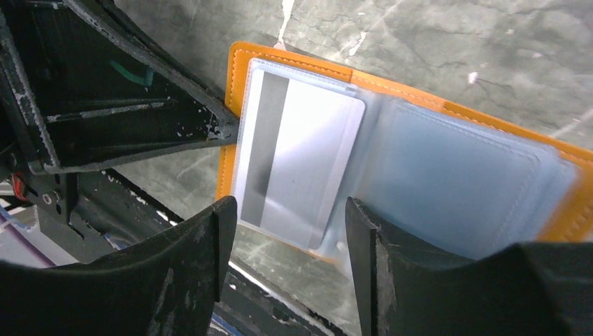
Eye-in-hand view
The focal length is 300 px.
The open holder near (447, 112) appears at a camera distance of 12.4 centimetres.
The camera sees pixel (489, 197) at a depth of 11.4 centimetres.
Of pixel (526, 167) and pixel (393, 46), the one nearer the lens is pixel (526, 167).
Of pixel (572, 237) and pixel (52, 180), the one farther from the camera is pixel (52, 180).
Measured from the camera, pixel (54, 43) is 11.3 centimetres away.
